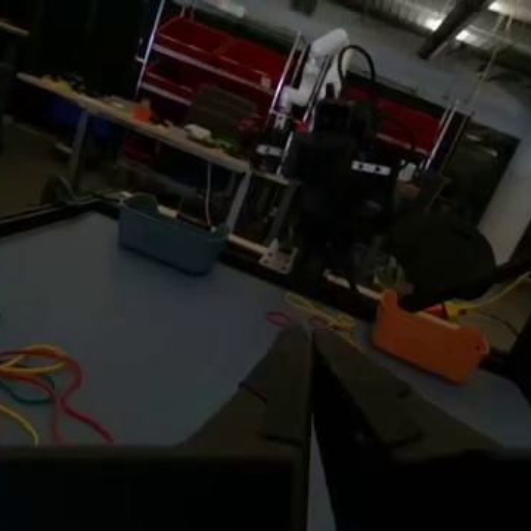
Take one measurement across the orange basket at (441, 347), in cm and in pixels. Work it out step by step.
True size ~ 14.1 cm
Edges: (378, 316), (479, 362)
Size in pixels = sqrt((479 - 378)**2 + (362 - 316)**2) = 111 px
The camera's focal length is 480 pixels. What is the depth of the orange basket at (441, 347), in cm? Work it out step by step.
Distance = focal length * true size / size in pixels = 480 * 14.1 / 111 = 61.0 cm
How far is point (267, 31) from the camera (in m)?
3.94
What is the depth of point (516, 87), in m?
4.25
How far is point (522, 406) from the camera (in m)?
0.66
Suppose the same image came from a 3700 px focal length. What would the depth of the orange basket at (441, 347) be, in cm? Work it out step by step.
Distance = focal length * true size / size in pixels = 3700 * 14.1 / 111 = 470.0 cm
